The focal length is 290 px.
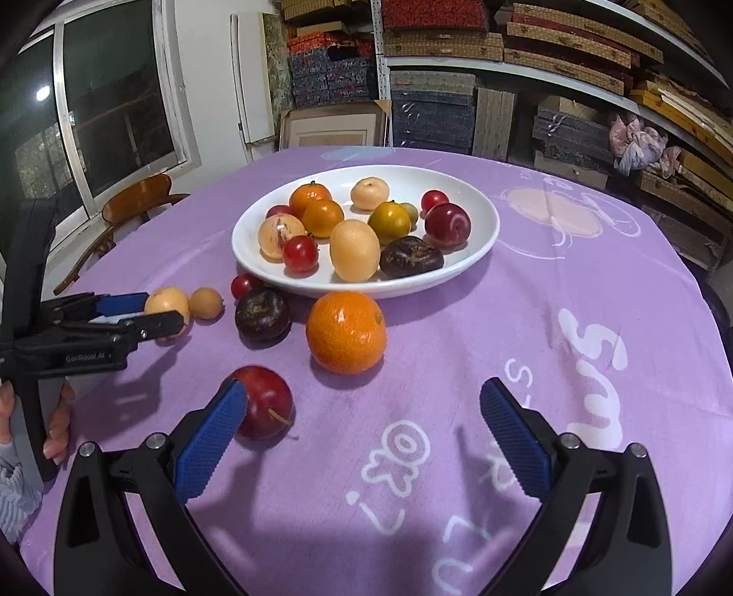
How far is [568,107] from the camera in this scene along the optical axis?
2.460 ft

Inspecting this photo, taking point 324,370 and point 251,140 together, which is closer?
point 324,370

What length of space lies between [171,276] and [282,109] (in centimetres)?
157.0

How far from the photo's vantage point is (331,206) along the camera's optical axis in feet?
0.84

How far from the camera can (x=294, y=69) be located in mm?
1228

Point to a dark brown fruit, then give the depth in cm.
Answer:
(263, 316), 18.3 cm

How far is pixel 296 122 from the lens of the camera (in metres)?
1.31

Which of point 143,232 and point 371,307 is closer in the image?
point 371,307

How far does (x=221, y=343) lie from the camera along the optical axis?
0.20 meters

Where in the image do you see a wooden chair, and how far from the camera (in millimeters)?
(130, 205), 741 millimeters

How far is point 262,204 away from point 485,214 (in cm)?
24.3

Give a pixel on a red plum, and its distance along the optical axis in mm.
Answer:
(268, 401), 127 mm

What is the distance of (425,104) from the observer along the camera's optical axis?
42.04 inches

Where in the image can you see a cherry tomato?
[242,283]

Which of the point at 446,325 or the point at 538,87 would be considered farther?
the point at 538,87

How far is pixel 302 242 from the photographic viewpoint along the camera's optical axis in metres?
0.22

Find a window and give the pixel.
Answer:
[89, 89]

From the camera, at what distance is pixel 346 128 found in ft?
3.98

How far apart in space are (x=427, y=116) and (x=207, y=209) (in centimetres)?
112.0

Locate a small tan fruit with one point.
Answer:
(205,302)

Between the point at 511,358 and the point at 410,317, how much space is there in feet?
0.25

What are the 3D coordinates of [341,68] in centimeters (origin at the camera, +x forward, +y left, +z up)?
(113.9, 12.5, 121.1)

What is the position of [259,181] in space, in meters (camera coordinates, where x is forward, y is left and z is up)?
(0.487, 0.205, 0.224)
